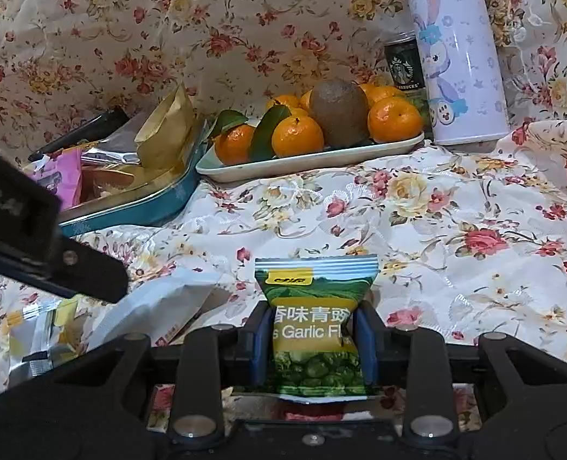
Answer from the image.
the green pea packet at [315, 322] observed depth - 13.0 cm
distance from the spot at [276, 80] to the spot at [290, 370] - 35.5 cm
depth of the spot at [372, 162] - 29.1 cm
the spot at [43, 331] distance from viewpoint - 19.3 cm
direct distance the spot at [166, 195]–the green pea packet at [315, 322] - 20.0 cm
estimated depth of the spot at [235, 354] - 9.7 cm
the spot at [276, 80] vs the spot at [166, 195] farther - the spot at [276, 80]
